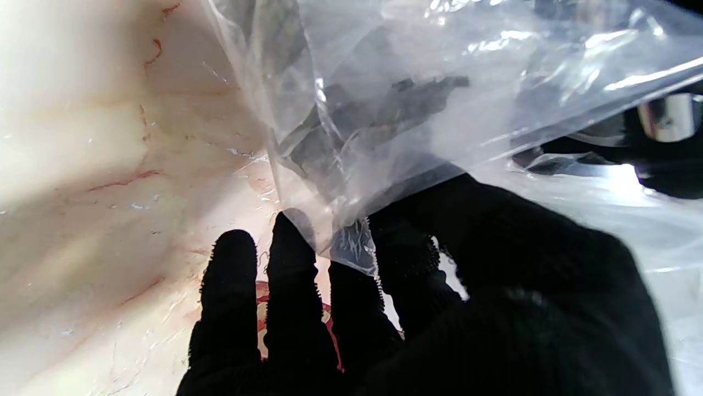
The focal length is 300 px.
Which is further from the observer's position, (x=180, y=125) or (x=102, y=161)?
(x=180, y=125)

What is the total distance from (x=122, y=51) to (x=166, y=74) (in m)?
0.025

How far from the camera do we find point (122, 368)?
0.179m

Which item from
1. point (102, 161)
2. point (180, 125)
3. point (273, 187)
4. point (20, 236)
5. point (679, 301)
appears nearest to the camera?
point (20, 236)

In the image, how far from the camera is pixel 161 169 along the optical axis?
180mm

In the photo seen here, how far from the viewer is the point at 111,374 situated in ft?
0.568

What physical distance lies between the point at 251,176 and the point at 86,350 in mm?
148

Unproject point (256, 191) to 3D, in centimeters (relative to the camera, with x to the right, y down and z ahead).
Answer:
(-8.8, -0.3, 26.2)

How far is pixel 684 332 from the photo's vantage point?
0.480 m

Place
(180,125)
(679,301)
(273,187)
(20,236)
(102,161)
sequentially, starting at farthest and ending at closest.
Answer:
(679,301) > (273,187) > (180,125) > (102,161) > (20,236)

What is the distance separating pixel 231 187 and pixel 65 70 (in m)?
0.119

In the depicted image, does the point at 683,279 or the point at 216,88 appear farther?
the point at 683,279

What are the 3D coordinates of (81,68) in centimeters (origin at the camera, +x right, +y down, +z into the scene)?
(-12.8, -5.8, 13.6)

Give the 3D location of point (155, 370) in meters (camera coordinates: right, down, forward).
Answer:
(-0.136, 0.118, 0.200)

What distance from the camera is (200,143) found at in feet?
0.665

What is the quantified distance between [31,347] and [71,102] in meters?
0.116

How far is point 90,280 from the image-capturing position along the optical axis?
15.4 cm

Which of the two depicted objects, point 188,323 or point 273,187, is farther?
point 273,187

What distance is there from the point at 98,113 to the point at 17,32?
0.130 ft

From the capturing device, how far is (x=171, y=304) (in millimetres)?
201

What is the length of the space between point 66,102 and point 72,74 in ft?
0.042

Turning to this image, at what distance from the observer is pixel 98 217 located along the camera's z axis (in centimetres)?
15.2

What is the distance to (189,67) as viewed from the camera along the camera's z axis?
0.187m
